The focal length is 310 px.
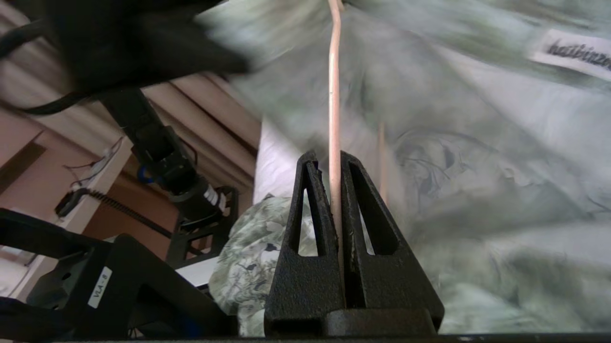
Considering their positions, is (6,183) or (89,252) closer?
(89,252)

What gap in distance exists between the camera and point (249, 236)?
0.493 metres

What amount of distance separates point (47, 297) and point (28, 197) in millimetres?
1276

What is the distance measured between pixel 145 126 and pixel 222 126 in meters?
0.988

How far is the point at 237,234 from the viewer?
20.77 inches

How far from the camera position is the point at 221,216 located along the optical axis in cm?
66.9

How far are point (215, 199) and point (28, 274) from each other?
68.0 centimetres

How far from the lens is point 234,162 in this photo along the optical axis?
1568mm

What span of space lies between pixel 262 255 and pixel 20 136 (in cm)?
146.4

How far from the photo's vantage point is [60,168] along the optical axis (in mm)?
1343

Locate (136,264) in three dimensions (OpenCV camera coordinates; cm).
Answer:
(-19.2, 10.5, 34.3)

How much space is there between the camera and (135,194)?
60.24 inches

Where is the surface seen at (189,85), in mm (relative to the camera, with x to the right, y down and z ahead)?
(-518, -386, 1361)

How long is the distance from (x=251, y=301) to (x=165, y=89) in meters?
1.185

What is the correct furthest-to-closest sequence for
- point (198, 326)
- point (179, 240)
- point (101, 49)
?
point (179, 240), point (198, 326), point (101, 49)

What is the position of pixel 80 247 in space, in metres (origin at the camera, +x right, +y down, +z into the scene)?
(-0.229, 0.077, 0.308)

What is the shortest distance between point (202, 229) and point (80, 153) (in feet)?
3.830

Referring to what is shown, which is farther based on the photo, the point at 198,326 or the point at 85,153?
the point at 85,153

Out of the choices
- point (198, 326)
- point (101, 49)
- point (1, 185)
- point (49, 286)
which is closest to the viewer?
point (101, 49)

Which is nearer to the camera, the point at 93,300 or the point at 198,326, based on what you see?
the point at 93,300

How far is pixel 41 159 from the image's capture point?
1308mm

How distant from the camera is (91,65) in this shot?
161 mm

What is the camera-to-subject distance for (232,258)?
0.506m
